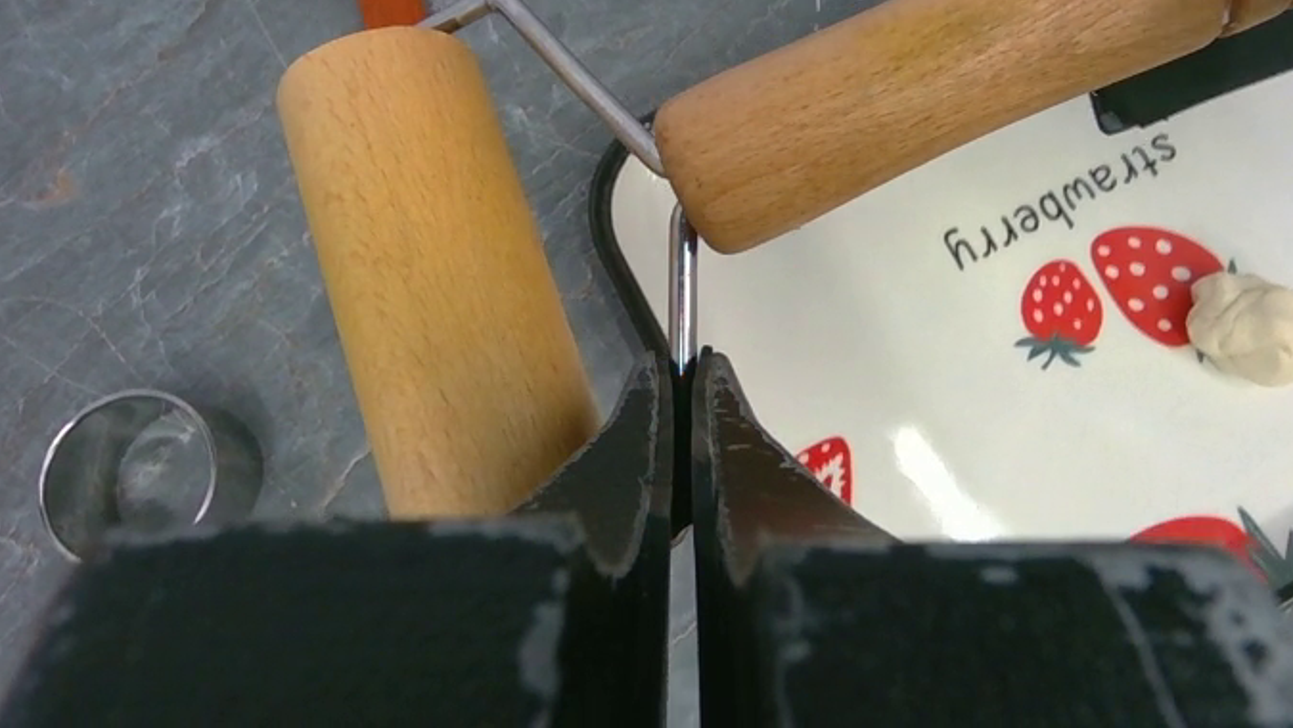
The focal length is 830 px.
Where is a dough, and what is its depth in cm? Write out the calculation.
Pixel: (1257, 326)
Opposite edges: (1242, 378), (1273, 283)
Apparent size = sqrt((1273 - 1242)^2 + (378 - 283)^2) = 100 px
Actual size: about 3.6 cm
Depth = focal length * actual size / apparent size = 830 * 3.6 / 100 = 29.9 cm
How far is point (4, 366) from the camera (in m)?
0.32
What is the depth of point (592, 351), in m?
0.32
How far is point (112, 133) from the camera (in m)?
0.34
